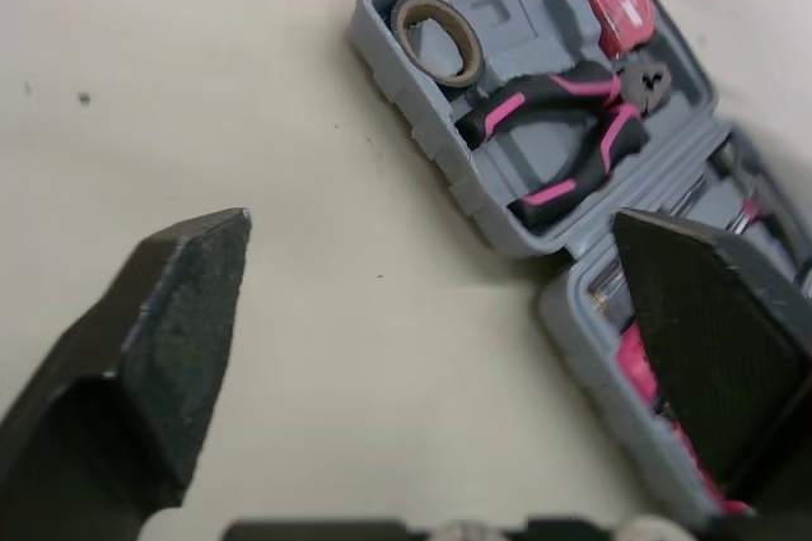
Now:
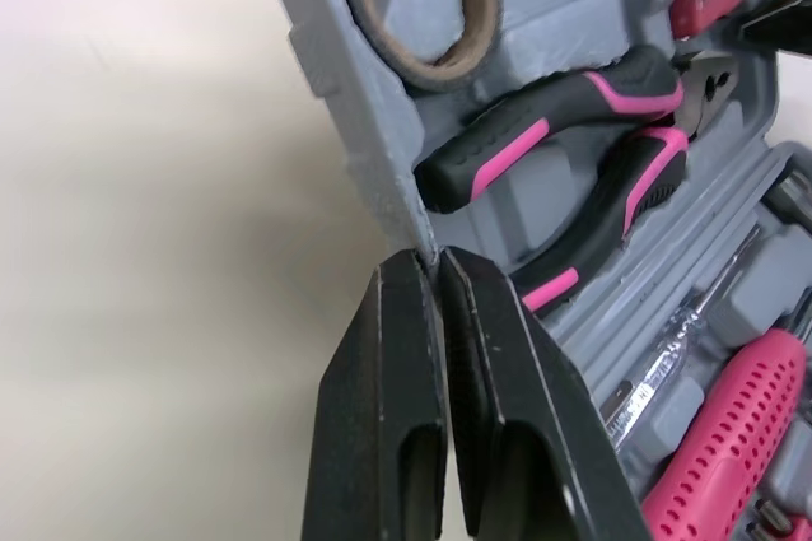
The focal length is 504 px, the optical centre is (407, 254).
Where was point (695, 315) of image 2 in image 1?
hidden
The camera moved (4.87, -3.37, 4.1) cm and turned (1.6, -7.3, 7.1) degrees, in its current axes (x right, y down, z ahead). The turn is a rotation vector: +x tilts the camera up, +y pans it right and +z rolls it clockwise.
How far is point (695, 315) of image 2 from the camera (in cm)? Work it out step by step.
Same point in image 1: hidden, so can't triangulate
Estimated depth: about 15.8 cm
